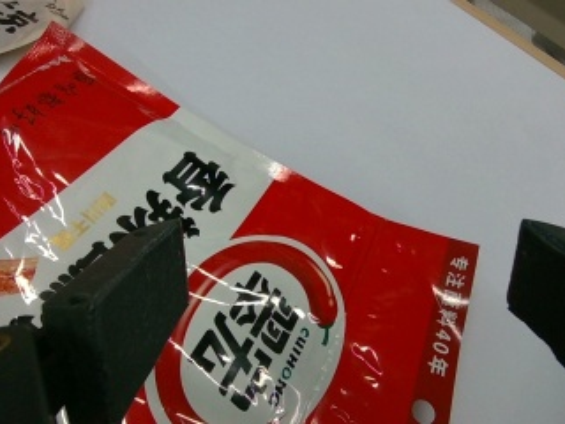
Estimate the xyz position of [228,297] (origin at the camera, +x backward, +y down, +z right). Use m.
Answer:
(-0.145, 0.032, -0.020)

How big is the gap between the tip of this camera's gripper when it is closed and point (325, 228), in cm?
6.3

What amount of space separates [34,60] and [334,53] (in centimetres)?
17.4

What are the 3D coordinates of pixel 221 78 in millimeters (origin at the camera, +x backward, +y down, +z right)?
(-222, -76, -34)

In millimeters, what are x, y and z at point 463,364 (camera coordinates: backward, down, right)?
(-154, 64, 76)

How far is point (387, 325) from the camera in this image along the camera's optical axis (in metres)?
0.15

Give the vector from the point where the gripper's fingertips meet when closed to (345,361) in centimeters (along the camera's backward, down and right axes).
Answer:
(-2.7, 4.8, 0.5)

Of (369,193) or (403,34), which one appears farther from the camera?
(403,34)

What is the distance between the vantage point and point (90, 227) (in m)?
0.14

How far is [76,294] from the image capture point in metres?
0.07

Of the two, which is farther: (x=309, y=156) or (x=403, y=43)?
(x=403, y=43)

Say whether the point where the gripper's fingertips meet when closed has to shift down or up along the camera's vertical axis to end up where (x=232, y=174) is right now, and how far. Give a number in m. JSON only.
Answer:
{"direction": "up", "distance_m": 0.024}

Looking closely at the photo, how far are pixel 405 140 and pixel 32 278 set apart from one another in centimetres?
19.4

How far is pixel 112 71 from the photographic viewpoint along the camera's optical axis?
18.6cm

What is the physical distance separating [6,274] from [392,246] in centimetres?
14.3

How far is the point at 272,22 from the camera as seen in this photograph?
0.27m

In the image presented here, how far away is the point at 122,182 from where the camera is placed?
0.15m

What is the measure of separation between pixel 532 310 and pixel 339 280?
0.08 metres

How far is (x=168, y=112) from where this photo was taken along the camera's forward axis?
188 millimetres

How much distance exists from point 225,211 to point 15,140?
0.08m

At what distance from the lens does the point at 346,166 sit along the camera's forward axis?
0.669 ft

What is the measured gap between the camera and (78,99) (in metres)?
0.16

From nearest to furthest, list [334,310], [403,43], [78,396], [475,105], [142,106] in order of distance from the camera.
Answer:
[78,396] < [334,310] < [142,106] < [475,105] < [403,43]

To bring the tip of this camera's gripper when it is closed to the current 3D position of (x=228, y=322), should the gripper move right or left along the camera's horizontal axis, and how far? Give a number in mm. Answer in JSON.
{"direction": "left", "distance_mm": 37}

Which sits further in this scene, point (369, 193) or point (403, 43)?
point (403, 43)

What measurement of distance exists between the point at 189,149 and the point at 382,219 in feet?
0.31

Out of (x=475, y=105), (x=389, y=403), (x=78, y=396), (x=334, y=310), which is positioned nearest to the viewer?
(x=78, y=396)
